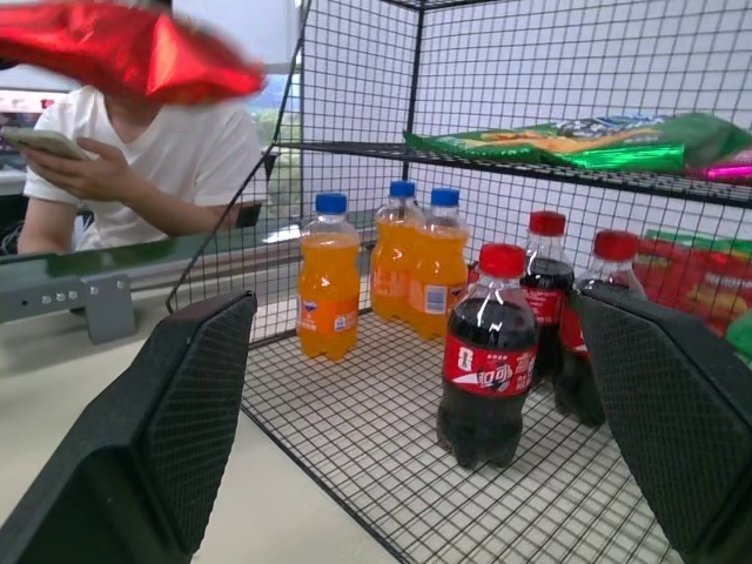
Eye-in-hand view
(1) width check, the bottles vs 3 cm: is it wider
Solution: yes
(2) I need the length of the bottles. I need it in cm. No need to be exact.
Solution: 16 cm
(3) In this picture, how far from the camera is the bottles in cm? No need to be exact.
Solution: 32 cm
